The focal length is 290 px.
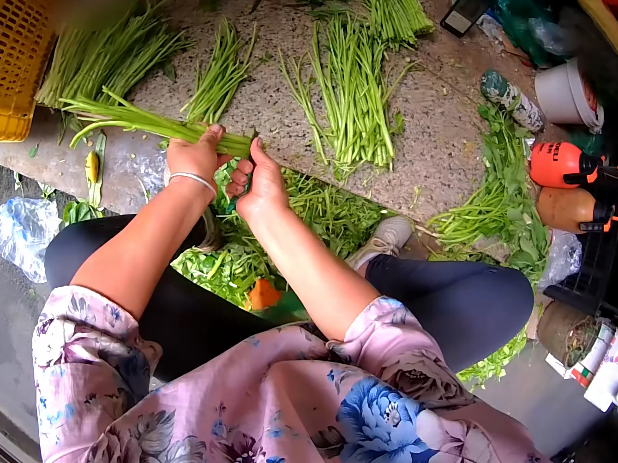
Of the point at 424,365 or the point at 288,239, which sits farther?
the point at 288,239

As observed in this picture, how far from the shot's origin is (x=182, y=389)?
0.599 ft

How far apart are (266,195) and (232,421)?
252 mm

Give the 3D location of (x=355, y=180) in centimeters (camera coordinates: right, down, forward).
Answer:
(9.6, -10.5, 58.1)

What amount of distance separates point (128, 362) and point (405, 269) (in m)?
0.502

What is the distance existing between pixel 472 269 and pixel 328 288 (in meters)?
0.282

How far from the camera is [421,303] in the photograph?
18.15 inches

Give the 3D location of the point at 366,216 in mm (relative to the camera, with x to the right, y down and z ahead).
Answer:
(143, -37, 704)

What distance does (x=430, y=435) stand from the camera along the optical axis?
0.136 m

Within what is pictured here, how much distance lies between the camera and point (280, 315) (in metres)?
0.535

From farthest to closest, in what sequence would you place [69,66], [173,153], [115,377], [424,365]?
[69,66]
[173,153]
[424,365]
[115,377]

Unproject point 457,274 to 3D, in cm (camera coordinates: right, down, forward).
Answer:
(25.7, 7.2, 43.8)

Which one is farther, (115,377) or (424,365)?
(424,365)

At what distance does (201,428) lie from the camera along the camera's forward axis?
155 mm

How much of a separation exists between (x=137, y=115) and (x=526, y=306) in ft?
2.107

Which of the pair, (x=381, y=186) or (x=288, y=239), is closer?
(x=288, y=239)

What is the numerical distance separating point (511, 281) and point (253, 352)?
420 millimetres

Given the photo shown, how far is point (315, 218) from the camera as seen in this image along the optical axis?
589 millimetres

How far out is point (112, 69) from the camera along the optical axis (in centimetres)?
39.0

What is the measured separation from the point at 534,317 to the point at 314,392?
128.5 centimetres

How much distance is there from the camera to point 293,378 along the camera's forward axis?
245mm

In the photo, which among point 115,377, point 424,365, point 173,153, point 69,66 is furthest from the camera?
point 69,66

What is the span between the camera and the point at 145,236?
24.2 cm
